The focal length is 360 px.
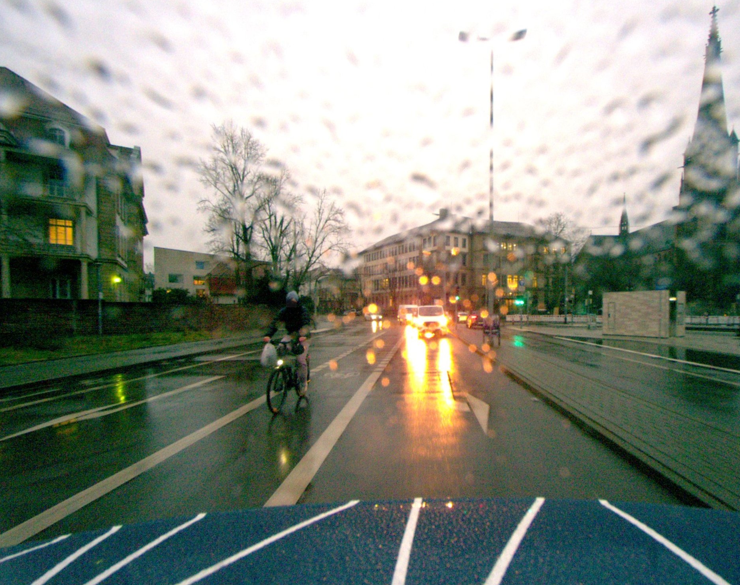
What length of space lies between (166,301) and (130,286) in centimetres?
2296

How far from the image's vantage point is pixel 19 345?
17.6m

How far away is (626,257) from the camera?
6621cm

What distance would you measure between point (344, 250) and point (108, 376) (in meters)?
29.3

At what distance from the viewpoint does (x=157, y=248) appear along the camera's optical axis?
85465 millimetres

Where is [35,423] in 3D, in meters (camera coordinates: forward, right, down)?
(6.65, -5.40, 2.19)

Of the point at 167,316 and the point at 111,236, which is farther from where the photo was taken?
the point at 111,236

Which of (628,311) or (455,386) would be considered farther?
(628,311)

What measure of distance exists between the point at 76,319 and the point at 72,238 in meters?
19.4

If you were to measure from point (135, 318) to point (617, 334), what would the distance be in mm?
32353

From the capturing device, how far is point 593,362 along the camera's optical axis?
34.2 ft

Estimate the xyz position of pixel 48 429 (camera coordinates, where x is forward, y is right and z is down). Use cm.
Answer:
(620, -486, 214)

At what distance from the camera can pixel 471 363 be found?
10944mm

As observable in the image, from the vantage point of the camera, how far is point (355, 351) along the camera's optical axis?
15770 mm

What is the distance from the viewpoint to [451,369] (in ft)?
32.6

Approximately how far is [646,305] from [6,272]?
45822 mm

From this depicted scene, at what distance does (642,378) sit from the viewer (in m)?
19.0

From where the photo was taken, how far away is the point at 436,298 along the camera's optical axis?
7115cm

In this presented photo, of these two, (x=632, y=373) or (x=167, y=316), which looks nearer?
(x=632, y=373)

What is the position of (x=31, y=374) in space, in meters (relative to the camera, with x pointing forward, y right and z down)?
(11.15, -9.06, 2.31)

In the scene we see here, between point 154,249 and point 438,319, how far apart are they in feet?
265

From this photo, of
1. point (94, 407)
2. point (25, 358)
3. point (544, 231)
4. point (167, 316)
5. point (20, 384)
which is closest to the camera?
point (94, 407)

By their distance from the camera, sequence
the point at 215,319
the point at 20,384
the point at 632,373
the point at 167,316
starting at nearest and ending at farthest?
the point at 20,384, the point at 632,373, the point at 167,316, the point at 215,319
